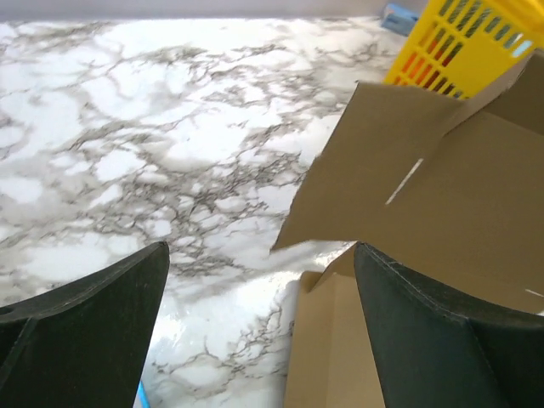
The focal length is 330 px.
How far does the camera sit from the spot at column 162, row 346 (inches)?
roughly 13.4 inches
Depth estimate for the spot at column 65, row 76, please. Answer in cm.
roughly 43.7 centimetres
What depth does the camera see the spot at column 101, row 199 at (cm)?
roughly 38.4 centimetres
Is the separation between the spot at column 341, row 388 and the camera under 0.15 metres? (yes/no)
no
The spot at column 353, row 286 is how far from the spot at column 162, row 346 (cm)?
roughly 23.5 centimetres
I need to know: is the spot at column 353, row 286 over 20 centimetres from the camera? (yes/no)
yes
